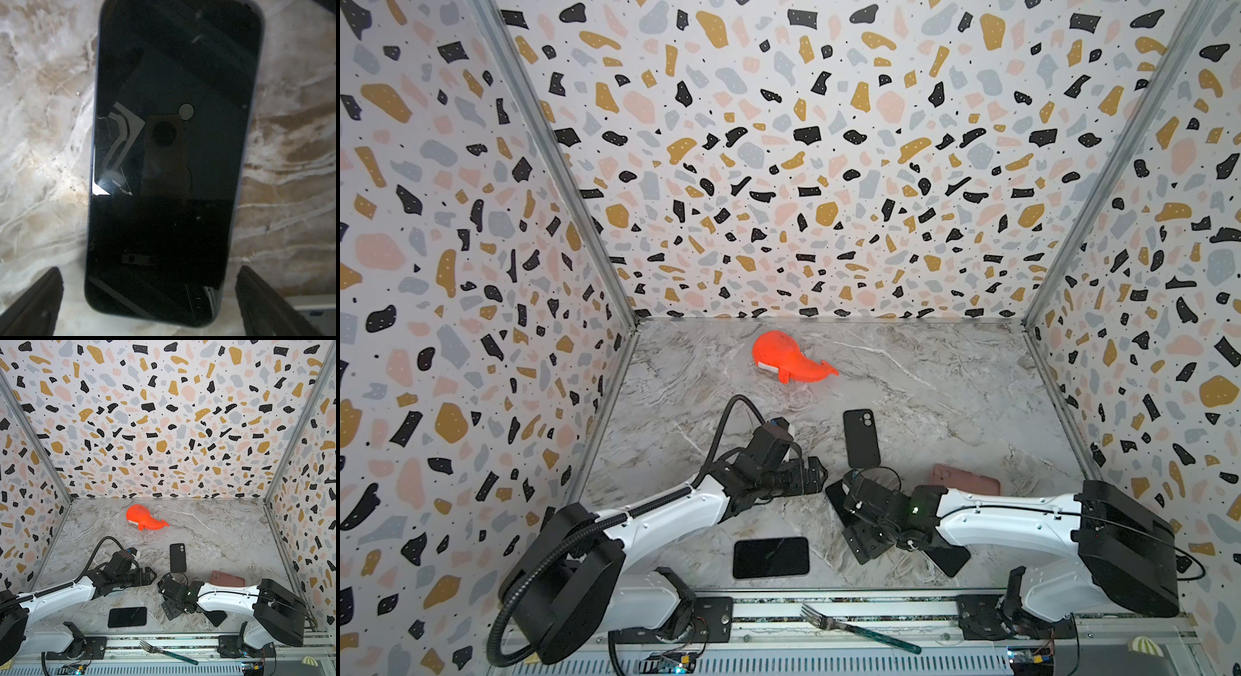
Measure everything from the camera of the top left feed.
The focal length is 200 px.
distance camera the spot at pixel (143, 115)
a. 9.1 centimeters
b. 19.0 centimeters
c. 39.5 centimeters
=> a
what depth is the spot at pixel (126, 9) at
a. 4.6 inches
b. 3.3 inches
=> b
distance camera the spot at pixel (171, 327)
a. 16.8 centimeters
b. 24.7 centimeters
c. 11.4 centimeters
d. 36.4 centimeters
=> c
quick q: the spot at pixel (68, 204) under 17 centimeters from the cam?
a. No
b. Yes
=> b
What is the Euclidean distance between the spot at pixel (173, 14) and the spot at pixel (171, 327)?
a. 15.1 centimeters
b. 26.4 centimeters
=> a
